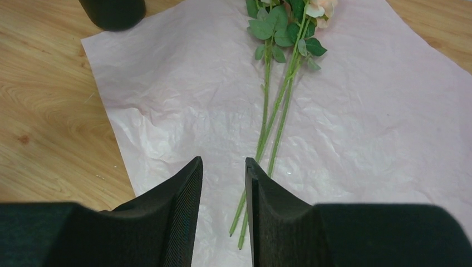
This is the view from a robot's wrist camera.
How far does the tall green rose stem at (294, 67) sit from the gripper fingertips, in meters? Roughly 0.266 m.
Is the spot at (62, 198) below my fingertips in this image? Yes.
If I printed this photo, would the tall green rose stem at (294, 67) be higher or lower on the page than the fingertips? In the photo, the tall green rose stem at (294, 67) appears higher than the fingertips.
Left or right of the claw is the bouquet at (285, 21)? I'd say right.
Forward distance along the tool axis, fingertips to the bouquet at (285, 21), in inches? About 12.2 in, forward only.
